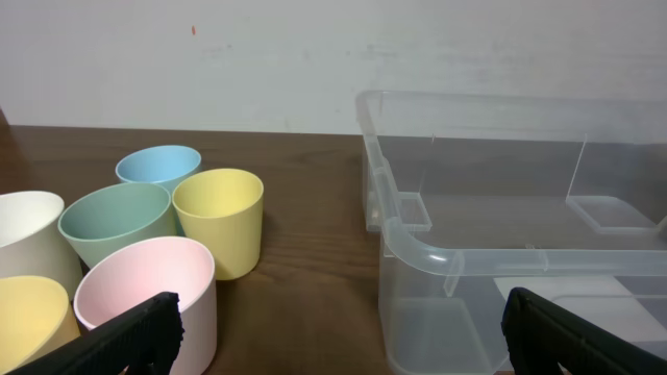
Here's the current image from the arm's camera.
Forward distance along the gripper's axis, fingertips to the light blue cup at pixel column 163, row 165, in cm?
The approach-axis offset between the TCP and the light blue cup at pixel column 163, row 165 is 26.2 centimeters.
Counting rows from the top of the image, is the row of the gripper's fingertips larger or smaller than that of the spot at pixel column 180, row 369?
The row number is smaller for the gripper's fingertips.
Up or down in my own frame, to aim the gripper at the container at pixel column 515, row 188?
To aim directly at the container at pixel column 515, row 188, the end effector must shift, in its own frame, down.
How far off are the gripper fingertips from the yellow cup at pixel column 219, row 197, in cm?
From the end effector fingertips to the yellow cup at pixel column 219, row 197 it is 26.3 centimeters.
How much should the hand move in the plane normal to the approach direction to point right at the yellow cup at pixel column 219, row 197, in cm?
Aligning the claw with the yellow cup at pixel column 219, row 197 in the gripper frame takes 11.4 centimeters to the left and 8.2 centimeters down.
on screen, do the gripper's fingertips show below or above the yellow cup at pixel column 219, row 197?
The gripper's fingertips appear below the yellow cup at pixel column 219, row 197 in the photo.
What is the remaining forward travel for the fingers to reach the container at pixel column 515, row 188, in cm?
The forward offset of the container at pixel column 515, row 188 from the gripper's fingertips along the gripper's pointing direction is 33.5 centimeters.
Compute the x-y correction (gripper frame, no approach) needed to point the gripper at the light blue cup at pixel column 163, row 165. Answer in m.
In the gripper frame, pointing the fingers straight at the light blue cup at pixel column 163, row 165 calls for a shift of 0.184 meters to the left and 0.064 meters down.
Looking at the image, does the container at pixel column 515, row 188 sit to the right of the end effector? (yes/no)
Yes
